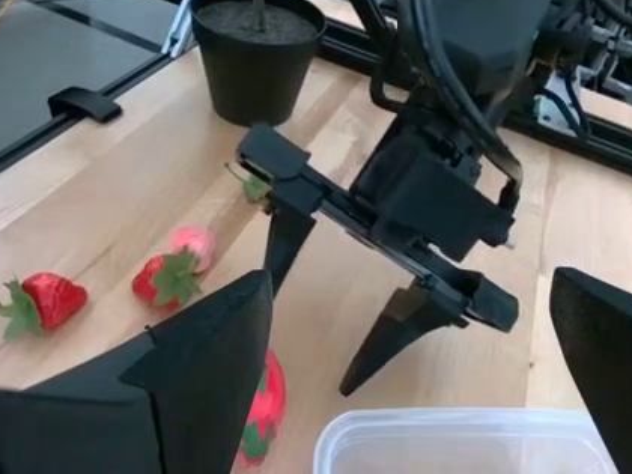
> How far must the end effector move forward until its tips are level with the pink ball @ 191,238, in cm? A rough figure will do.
Around 20 centimetres
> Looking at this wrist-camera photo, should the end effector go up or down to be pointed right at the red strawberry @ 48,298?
Down
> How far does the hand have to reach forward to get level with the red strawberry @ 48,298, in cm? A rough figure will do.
Around 14 centimetres
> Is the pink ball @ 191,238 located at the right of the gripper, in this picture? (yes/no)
No
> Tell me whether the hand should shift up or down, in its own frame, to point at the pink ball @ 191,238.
Down
